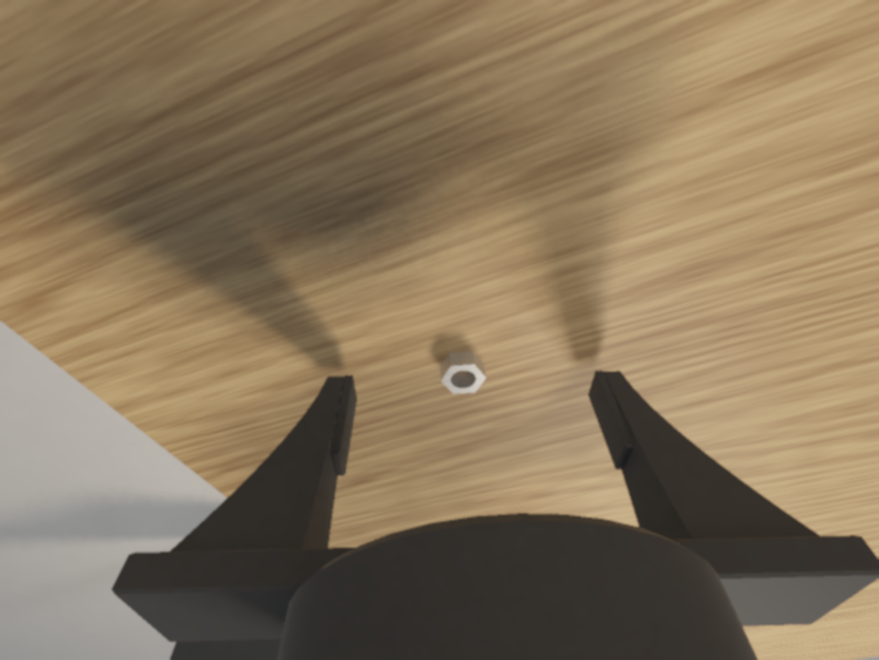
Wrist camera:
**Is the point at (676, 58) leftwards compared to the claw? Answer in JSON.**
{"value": false}

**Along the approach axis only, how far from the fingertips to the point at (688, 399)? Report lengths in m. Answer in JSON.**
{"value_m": 0.006}

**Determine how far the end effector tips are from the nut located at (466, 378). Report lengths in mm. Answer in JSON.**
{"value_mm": 4}

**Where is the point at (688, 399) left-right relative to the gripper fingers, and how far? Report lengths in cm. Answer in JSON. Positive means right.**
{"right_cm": 6.1}

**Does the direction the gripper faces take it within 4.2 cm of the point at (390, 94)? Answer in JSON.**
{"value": false}

